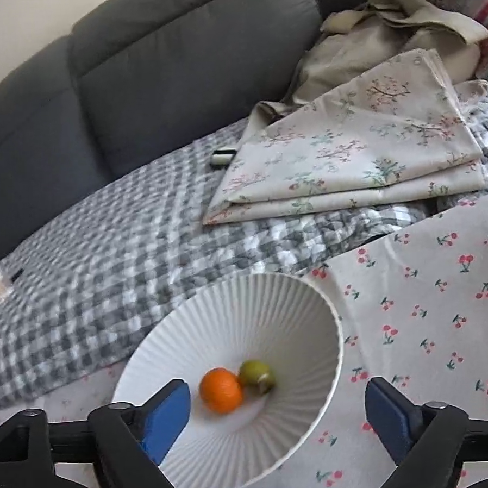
* **width (the orange at [221, 392]):** 3.4 cm
* **the green fruit distance from lens:** 32.9 cm
